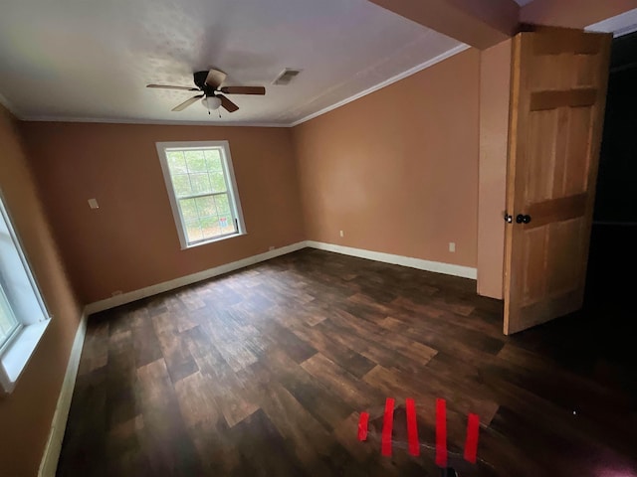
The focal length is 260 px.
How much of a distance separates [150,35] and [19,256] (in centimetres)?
189

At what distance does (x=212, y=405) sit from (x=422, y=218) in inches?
116

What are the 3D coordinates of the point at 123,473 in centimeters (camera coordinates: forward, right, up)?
(139, -102, -124)

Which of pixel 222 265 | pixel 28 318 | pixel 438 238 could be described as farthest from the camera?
pixel 222 265

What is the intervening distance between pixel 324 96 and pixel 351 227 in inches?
79.4

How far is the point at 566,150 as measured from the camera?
1.91 metres

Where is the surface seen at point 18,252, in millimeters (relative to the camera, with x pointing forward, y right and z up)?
(1983, -2250, -108)

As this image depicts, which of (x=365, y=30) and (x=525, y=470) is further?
(x=365, y=30)

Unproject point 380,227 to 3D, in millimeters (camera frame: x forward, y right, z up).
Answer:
(3990, 939, 173)

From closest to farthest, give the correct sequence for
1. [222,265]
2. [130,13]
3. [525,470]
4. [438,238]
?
[525,470], [130,13], [438,238], [222,265]

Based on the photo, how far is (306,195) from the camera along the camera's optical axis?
209 inches

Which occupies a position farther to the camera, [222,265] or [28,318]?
[222,265]

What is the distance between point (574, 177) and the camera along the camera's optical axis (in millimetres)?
1979

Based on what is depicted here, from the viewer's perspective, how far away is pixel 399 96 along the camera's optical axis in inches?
128

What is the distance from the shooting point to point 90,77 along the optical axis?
7.54 feet

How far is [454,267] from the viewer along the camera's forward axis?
3.22 metres

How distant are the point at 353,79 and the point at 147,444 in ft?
12.3

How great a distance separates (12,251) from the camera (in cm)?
194

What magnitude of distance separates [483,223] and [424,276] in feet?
3.35

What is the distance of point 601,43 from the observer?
5.95ft

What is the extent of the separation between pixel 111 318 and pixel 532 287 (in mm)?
4515

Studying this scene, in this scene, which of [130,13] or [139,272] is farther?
[139,272]

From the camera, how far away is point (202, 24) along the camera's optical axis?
5.76 ft
